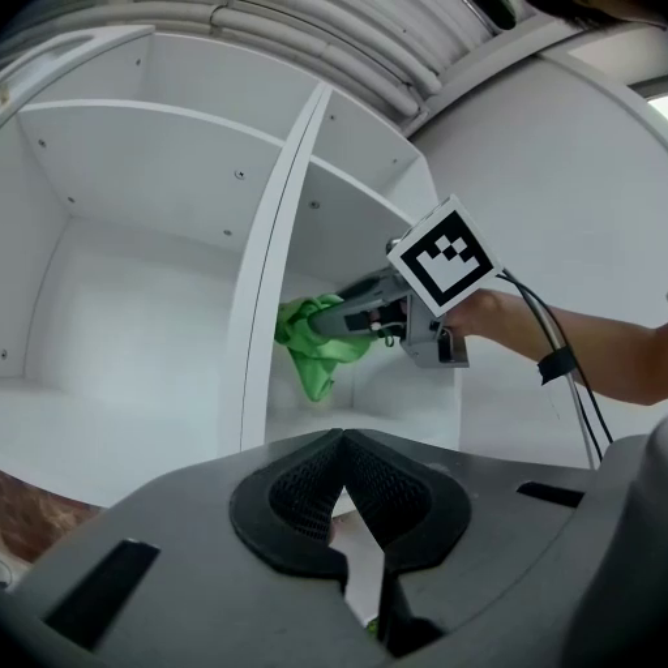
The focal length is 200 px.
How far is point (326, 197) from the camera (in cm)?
22.2
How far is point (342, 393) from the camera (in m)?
0.432
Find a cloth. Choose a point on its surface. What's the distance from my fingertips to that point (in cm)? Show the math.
Where the fingertips would meet: pixel (350, 423), depth ≈ 11.0 cm
Cloth: pixel (305, 345), depth ≈ 24.6 cm
Ahead = object depth - fingertip depth = 24.6 - 11.0 = 13.6 cm
Right of the fingertips ≈ -4.7 cm
Down from the fingertips ≈ -3.8 cm
Distance = √(ahead² + right² + down²) = √(13.6² + (-4.7)² + (-3.8)²) = 14.9 cm
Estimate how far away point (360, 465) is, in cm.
8.7
